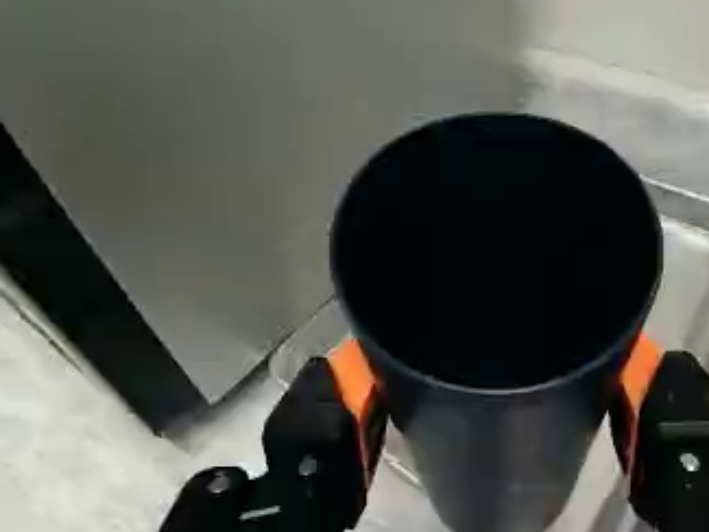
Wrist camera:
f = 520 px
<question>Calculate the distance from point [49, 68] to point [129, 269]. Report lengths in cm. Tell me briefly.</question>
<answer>That's roughly 9.0 cm.</answer>
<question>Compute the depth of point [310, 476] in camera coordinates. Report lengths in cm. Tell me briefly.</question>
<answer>It's about 12.6 cm away.</answer>
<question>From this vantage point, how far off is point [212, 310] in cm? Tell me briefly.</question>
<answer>Its depth is about 30.8 cm.</answer>
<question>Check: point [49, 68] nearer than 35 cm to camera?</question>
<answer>Yes.</answer>
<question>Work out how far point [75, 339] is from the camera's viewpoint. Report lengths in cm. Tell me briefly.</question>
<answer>I'd say 26.4 cm.</answer>
